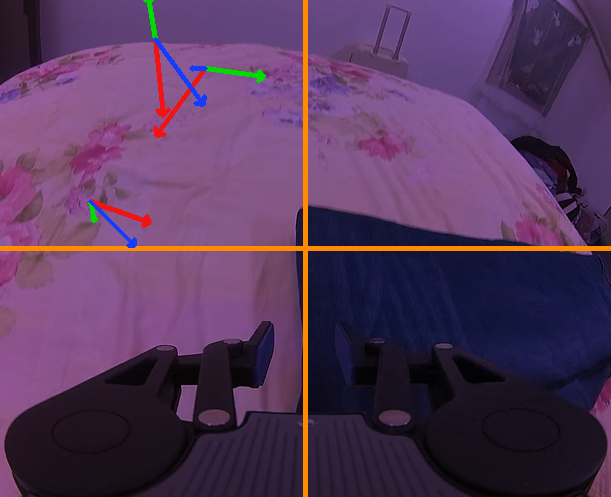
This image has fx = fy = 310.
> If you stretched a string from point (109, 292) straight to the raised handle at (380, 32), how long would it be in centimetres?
190.4cm
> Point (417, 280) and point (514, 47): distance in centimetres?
248.5cm
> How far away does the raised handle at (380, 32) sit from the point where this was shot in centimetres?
145.1cm
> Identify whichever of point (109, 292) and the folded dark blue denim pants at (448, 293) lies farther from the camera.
the folded dark blue denim pants at (448, 293)
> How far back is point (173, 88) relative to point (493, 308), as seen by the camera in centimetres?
22.0cm
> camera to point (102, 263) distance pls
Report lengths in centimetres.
23.5cm
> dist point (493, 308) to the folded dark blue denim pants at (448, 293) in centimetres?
5.8cm
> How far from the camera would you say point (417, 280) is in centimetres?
27.2cm
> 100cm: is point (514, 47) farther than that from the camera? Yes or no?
yes
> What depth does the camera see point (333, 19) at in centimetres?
150.2cm
